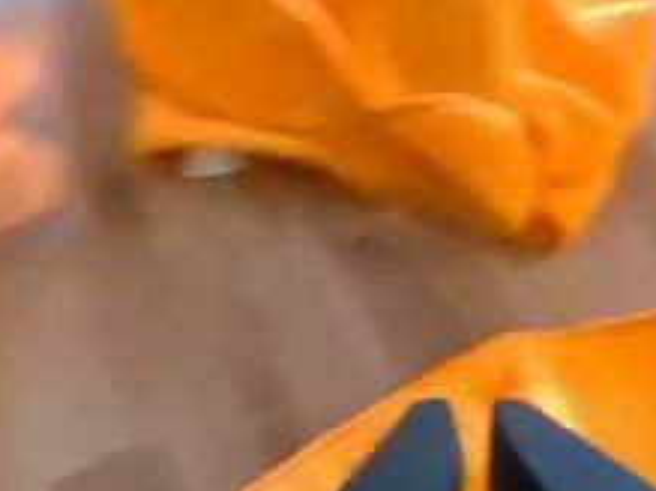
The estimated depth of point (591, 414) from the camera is 36.6 cm.
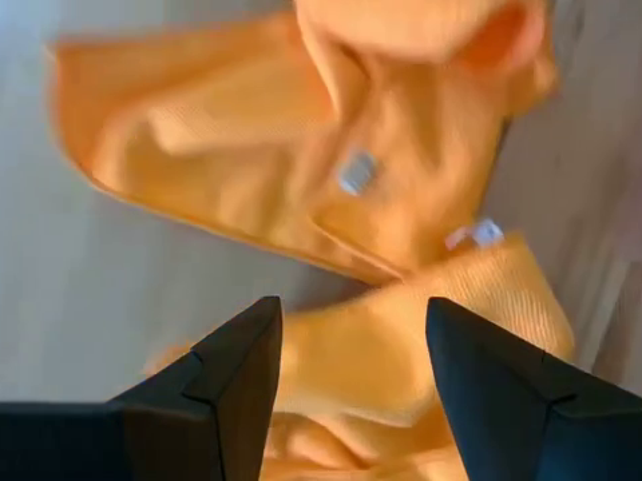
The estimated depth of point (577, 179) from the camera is 24.7 cm.
